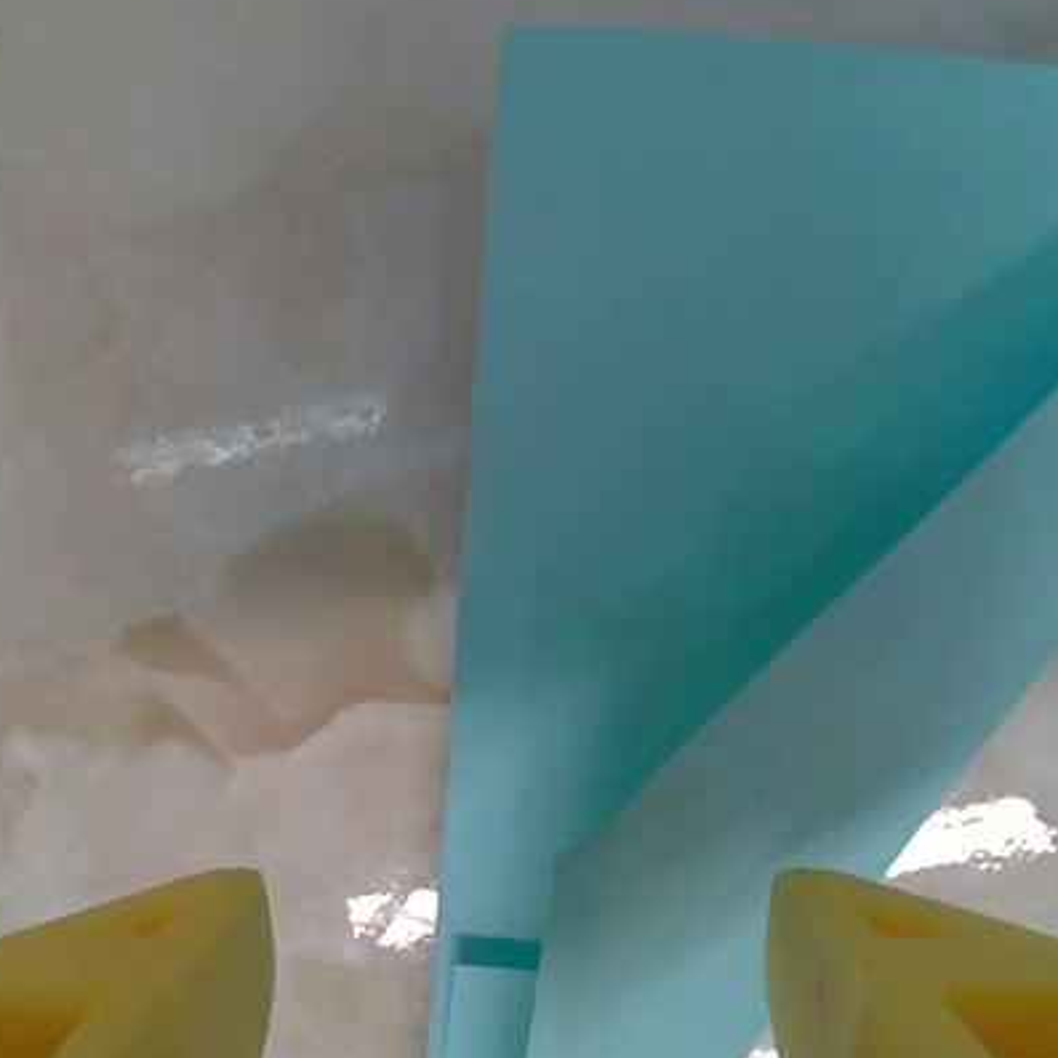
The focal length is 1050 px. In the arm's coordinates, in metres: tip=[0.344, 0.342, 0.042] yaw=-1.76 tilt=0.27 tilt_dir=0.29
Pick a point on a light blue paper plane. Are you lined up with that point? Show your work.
Light blue paper plane: at (830, 318)
Where the gripper would land: (552, 774)
Gap right in the picture ≈ 0.028 m
Gap up in the picture ≈ 0.052 m
Picture right, in the arm's axes = (cos(yaw), sin(yaw)) = (cos(-1.76), sin(-1.76)) = (-0.188, -0.982)
Picture up, in the arm's axes = (-sin(yaw), cos(yaw)) = (0.982, -0.188)
Move = gap right × picture right + gap up × picture up = 0.028 × (-0.188, -0.982) + 0.052 × (0.982, -0.188) = (0.046, -0.037) m
New position = tip + move = (0.344, 0.342) + (0.046, -0.037) = (0.390, 0.305) m
Length of the move = √(0.046² + (-0.037)²) = 0.059 m
Lined up (within 0.02 m)? 0.059 ≥ 0.02, so no
